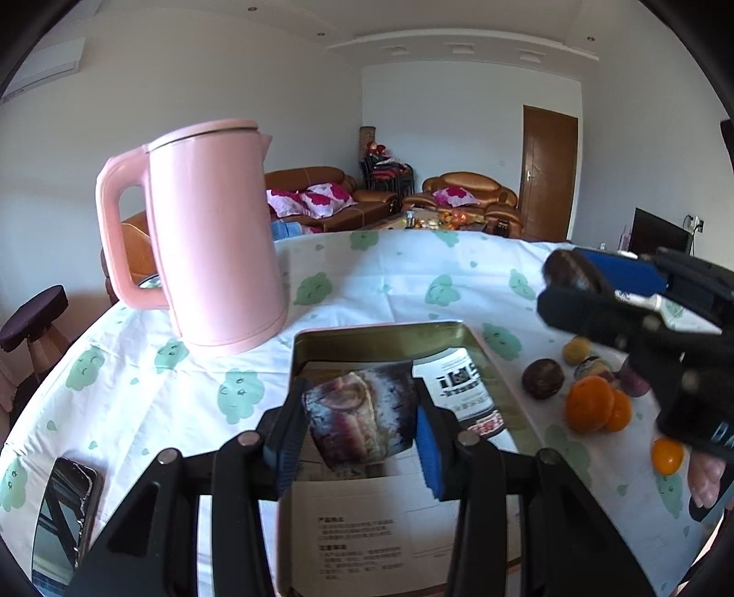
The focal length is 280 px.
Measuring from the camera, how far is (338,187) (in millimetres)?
3027

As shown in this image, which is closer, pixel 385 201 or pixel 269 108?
pixel 269 108

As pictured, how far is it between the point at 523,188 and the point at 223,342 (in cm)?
446.3

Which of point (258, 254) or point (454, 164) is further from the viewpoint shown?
point (454, 164)

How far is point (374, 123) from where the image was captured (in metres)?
3.878

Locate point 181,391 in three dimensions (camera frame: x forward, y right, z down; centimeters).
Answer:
(21.9, -16.7, 7.2)

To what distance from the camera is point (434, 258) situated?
1.329 feet

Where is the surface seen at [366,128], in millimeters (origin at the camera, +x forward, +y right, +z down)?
(3951, 120, -3090)

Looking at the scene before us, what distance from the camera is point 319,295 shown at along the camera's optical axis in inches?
14.52

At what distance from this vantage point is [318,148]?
3260 millimetres

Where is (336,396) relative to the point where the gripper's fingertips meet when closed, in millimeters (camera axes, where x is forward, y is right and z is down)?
(-35, -8, -6)

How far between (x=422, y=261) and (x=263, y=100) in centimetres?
313.2

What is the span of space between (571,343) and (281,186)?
2864 millimetres

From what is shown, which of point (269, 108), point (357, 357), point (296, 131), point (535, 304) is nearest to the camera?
point (357, 357)

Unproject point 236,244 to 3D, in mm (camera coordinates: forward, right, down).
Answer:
(238, -114, -65)

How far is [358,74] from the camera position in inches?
135.45

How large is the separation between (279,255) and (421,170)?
429.3 centimetres

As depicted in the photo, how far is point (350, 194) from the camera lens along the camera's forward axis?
3405 millimetres

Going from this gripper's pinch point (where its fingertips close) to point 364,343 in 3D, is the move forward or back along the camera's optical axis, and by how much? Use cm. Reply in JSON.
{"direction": "forward", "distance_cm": 11.1}

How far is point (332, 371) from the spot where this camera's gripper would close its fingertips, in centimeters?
11.5

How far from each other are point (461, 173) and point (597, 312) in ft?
13.529

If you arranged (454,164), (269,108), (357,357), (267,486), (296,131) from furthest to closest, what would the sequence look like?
(454,164)
(296,131)
(269,108)
(357,357)
(267,486)

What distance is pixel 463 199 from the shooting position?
3090 mm

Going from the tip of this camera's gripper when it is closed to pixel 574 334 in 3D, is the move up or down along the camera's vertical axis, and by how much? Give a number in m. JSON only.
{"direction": "up", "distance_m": 0.027}

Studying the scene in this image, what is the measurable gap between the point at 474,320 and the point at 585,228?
4.075 metres

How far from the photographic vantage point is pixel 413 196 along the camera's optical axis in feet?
11.032
